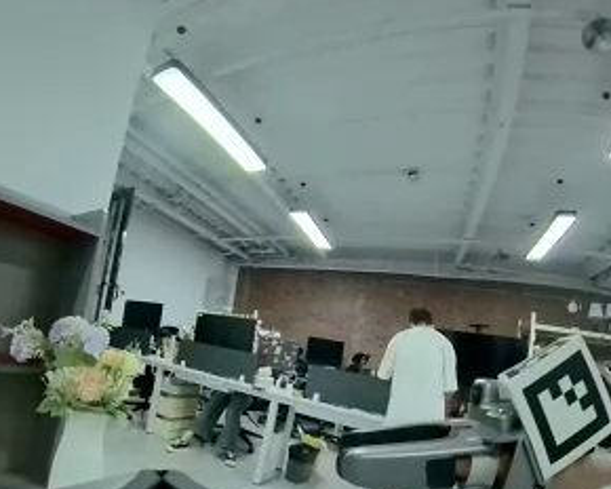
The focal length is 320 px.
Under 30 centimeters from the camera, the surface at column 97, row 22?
No
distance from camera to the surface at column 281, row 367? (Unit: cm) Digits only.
263.1
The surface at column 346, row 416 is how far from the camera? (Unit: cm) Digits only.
211.5
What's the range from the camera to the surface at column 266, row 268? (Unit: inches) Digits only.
231.1
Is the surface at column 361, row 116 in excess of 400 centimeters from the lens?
No
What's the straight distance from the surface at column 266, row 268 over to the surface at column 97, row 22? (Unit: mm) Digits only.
5306
